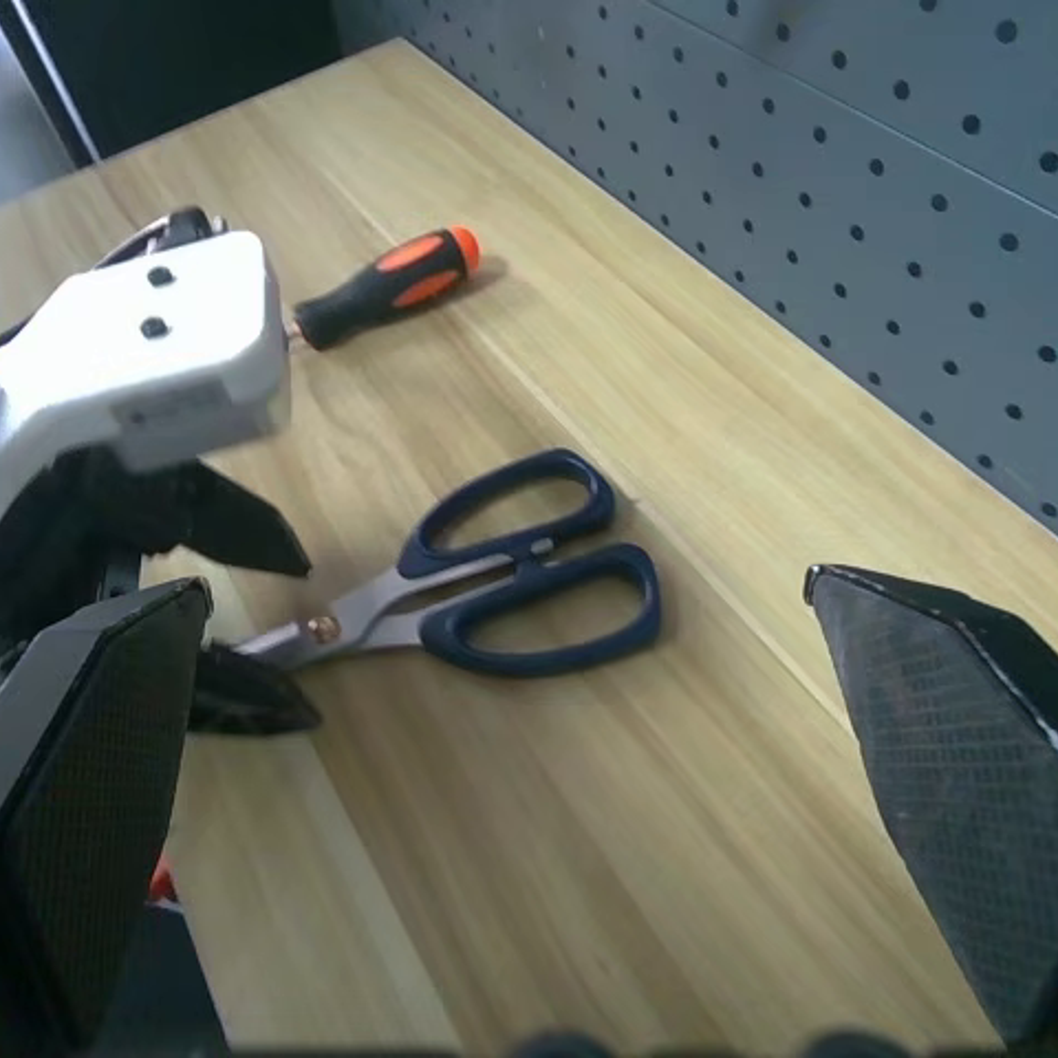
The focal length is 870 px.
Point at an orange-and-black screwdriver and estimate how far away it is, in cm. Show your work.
Position in the image: (422, 270)
Edges: (373, 266), (398, 315)
Apparent size = sqrt((398 - 373)^2 + (315 - 266)^2) = 55 px
True size ≈ 2.3 cm
Distance = focal length * true size / apparent size = 870 * 2.3 / 55 = 36.4 cm
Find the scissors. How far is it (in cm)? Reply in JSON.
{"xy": [358, 627], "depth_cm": 28.4}
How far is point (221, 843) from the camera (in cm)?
25.2
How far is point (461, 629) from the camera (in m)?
0.279
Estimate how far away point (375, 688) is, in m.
0.274
